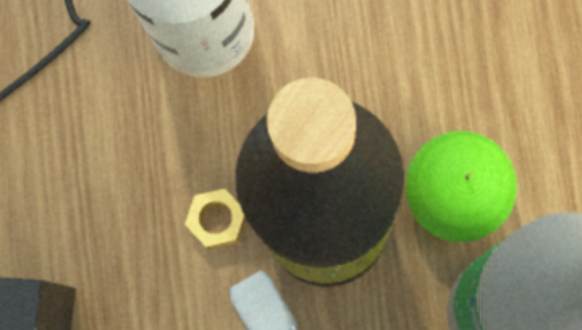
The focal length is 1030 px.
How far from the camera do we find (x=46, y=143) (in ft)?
2.187

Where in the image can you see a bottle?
(320, 183)

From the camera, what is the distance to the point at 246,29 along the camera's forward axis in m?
0.640

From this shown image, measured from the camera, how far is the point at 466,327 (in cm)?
54.5

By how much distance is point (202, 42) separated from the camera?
600 millimetres

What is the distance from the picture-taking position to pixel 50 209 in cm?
65.9

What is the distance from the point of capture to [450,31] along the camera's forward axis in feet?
2.186

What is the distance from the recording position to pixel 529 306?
1.377ft
